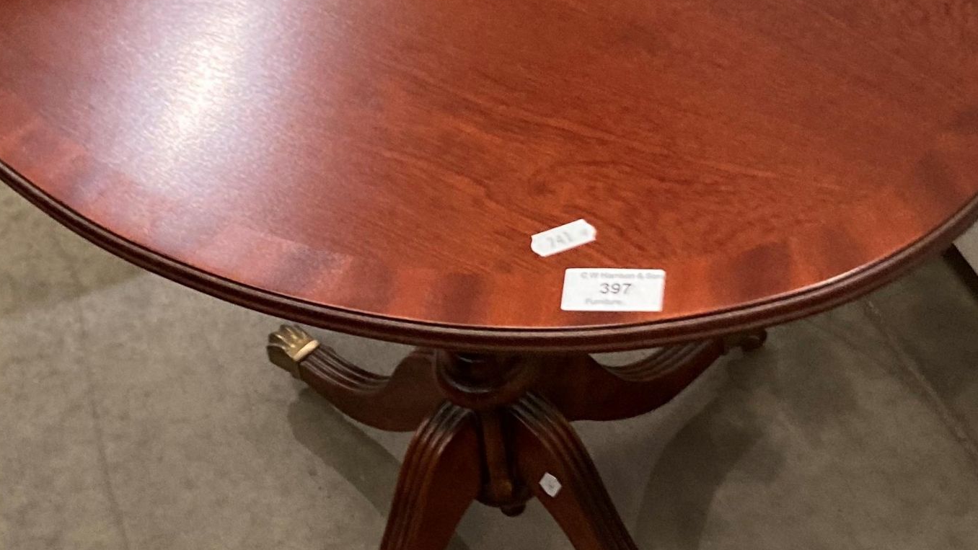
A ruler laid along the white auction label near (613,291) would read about 0.06 meters.
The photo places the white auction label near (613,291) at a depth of 1.40 meters.
